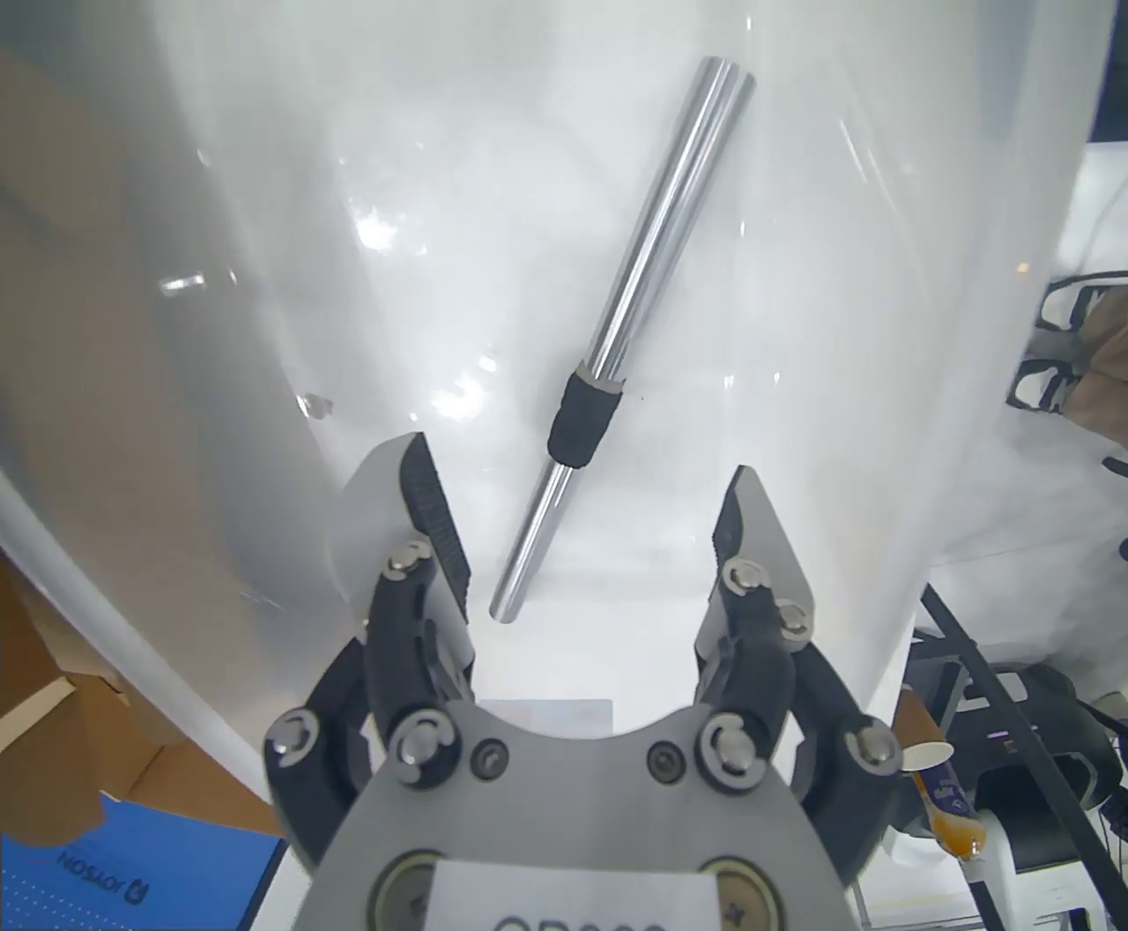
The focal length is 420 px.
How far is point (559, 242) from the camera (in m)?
0.138
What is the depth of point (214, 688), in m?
0.132
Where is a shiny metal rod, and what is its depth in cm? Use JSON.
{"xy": [652, 230], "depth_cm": 12.9}
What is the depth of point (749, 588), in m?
0.089
